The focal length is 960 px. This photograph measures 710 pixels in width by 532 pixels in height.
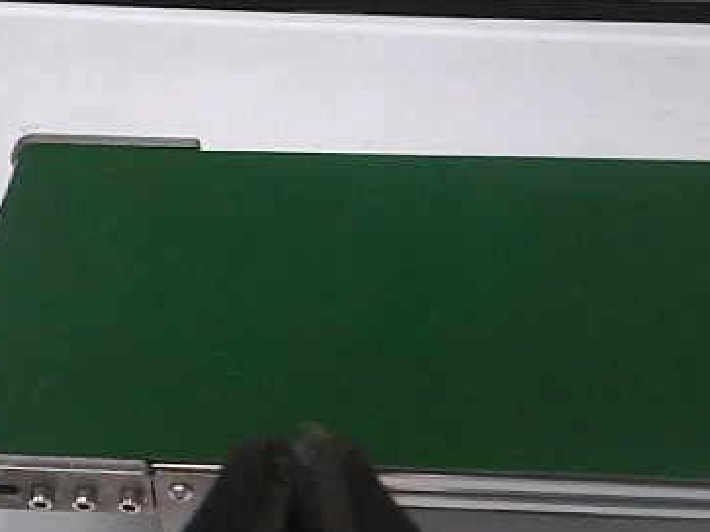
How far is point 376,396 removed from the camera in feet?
1.064

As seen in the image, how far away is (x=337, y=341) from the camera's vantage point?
33.9 cm

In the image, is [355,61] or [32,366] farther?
[355,61]

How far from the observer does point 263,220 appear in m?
0.377

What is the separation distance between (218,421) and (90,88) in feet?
0.930

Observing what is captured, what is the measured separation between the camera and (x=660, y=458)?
31.4cm

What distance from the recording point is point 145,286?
1.152 feet

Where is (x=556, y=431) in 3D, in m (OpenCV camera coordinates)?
(0.066, 0.054, 0.318)

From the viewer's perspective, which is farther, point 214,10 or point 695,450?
point 214,10

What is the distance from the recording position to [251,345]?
1.102ft

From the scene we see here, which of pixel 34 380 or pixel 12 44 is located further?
pixel 12 44

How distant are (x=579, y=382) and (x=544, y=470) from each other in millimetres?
38

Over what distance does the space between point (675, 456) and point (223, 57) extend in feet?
1.148

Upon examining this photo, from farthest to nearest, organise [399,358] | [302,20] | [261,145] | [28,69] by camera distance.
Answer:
[302,20], [28,69], [261,145], [399,358]

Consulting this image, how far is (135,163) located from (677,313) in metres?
0.219

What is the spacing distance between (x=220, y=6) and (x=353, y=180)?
24.5cm

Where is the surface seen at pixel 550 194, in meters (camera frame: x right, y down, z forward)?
(0.079, -0.029, 0.394)

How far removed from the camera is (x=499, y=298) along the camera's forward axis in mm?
356

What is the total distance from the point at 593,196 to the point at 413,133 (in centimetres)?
14.6

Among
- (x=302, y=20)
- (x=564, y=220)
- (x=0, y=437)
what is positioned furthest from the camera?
(x=302, y=20)

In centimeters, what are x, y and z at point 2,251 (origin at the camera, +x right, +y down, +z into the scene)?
(-13.4, -0.6, 35.9)

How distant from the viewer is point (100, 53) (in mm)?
552

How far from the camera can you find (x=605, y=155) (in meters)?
0.517
